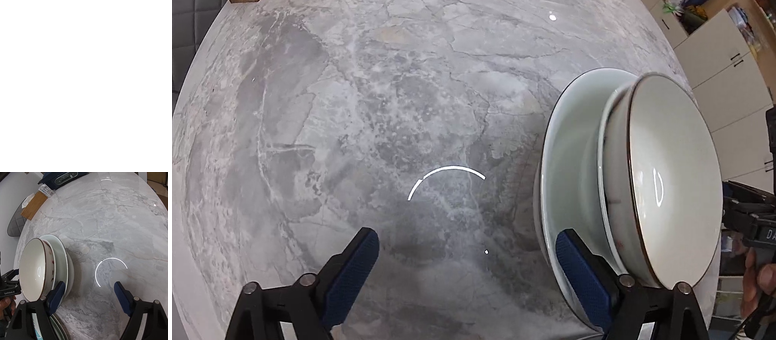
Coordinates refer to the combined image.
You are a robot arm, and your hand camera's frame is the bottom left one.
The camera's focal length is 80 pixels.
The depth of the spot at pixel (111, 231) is 6.3in.
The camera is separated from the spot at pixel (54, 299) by 2.9in.
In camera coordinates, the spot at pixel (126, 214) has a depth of 6.0in.
